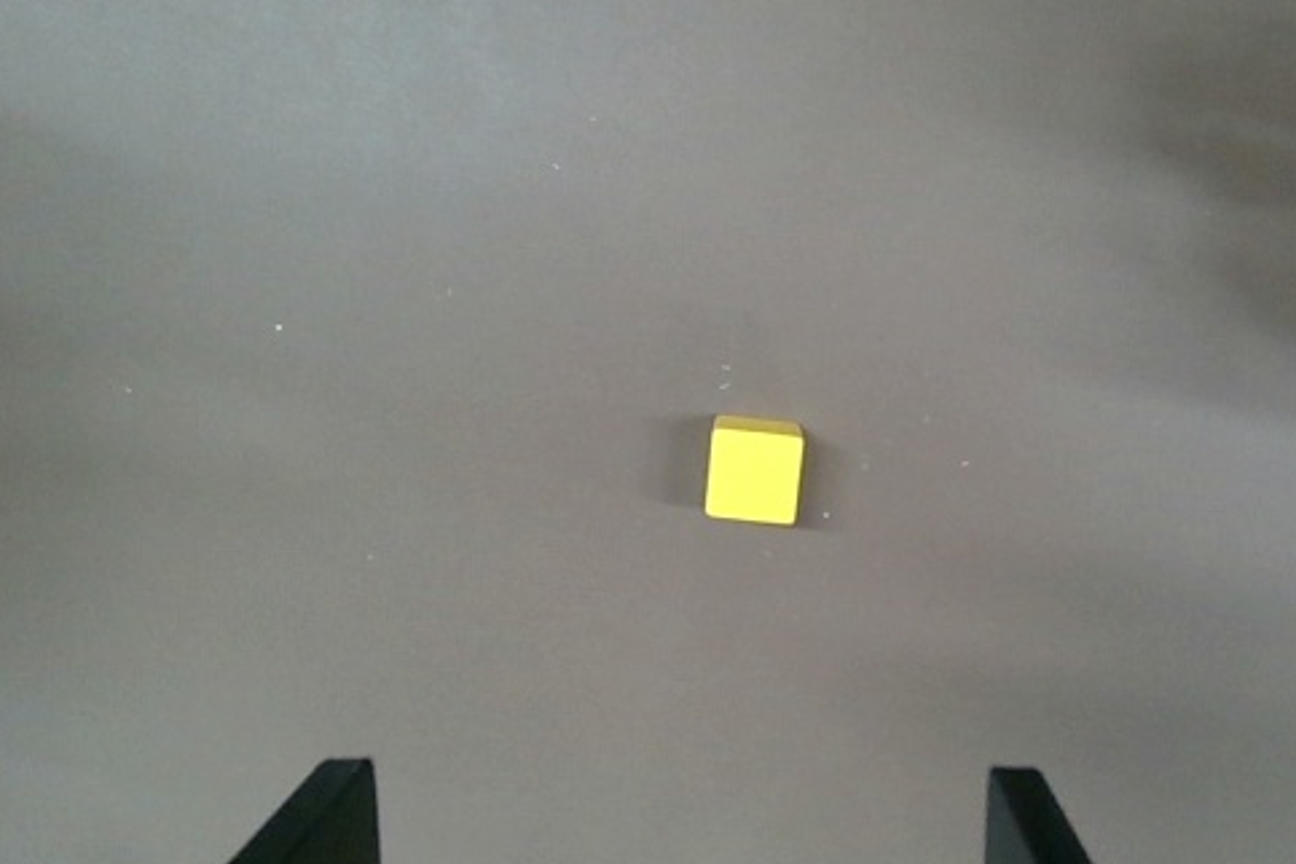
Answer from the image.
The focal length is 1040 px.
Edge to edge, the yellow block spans 0.050m.
